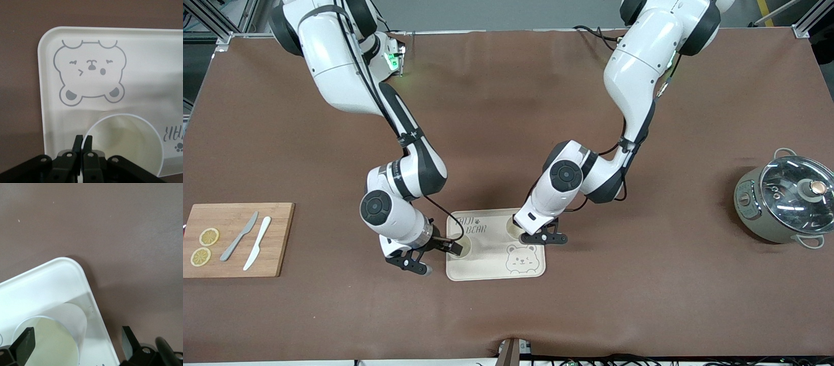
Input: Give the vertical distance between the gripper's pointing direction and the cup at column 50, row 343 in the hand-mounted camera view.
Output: 1.2 in down.
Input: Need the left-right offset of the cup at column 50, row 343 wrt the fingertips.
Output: 1.4 in left.
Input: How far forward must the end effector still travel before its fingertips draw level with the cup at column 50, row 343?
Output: 0.8 in.
